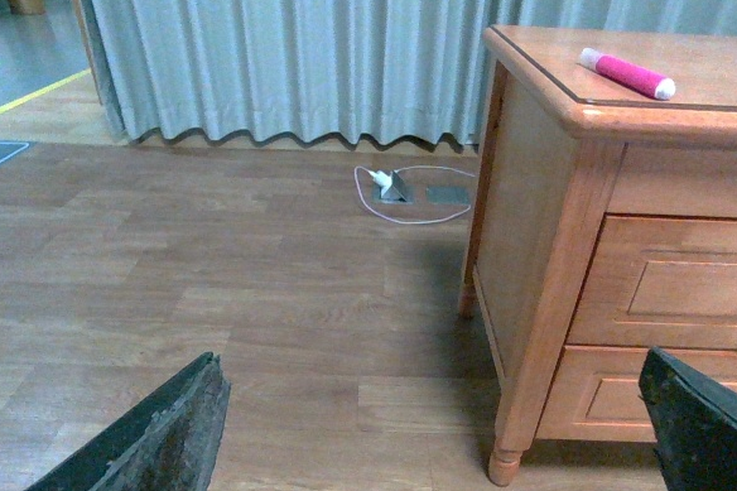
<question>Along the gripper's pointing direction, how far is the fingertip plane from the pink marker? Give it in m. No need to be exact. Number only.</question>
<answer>0.33</answer>
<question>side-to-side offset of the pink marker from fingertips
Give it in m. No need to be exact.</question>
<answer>right: 0.20</answer>
